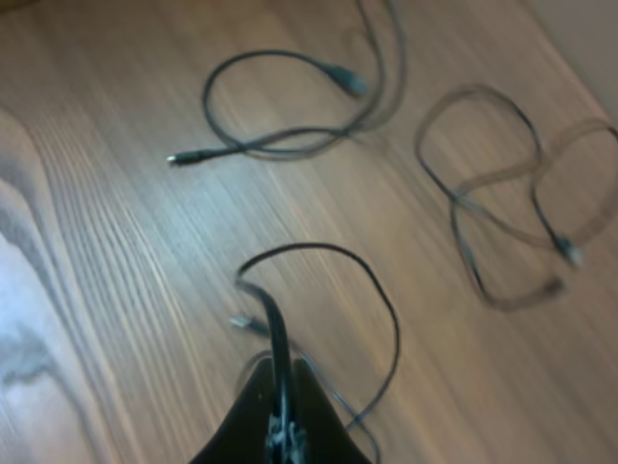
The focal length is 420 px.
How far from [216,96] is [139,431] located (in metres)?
0.312

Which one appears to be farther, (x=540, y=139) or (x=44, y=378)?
(x=540, y=139)

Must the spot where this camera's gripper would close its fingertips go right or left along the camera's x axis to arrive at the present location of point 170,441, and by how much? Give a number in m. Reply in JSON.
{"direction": "left", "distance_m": 0.106}

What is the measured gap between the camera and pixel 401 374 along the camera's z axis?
374 mm

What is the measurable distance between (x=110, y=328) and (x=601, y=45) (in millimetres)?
568

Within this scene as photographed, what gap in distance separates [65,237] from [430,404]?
0.354 metres

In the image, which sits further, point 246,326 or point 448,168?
point 448,168

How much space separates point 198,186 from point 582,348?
39.5cm

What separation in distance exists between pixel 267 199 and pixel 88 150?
174mm

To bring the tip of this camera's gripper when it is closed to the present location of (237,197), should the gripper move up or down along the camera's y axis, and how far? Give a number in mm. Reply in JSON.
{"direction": "up", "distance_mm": 66}

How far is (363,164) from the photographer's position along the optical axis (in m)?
0.422

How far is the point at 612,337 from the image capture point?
16.37 inches

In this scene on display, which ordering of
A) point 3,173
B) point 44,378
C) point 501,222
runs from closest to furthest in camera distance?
point 44,378, point 3,173, point 501,222

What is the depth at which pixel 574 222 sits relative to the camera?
44.3 centimetres

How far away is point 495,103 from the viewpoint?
466 mm

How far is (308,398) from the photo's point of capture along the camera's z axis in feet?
0.239

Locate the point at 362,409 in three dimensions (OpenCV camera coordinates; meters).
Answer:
(0.045, 0.152, 0.360)

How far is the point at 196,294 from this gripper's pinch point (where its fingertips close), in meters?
0.284

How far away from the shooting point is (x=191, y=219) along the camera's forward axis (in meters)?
0.378

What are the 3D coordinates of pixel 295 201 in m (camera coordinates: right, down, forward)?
(-0.014, -0.029, 0.399)

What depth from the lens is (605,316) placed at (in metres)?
0.420

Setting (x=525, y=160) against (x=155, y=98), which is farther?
(x=525, y=160)

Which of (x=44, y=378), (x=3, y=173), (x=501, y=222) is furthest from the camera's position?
(x=501, y=222)

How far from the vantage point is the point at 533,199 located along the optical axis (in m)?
0.441

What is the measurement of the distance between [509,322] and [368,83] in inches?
10.94

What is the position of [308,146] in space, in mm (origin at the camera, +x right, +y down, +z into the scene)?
(-1, -85, 417)

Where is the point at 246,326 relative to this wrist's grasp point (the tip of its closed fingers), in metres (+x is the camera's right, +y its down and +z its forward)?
(-0.049, 0.049, 0.267)
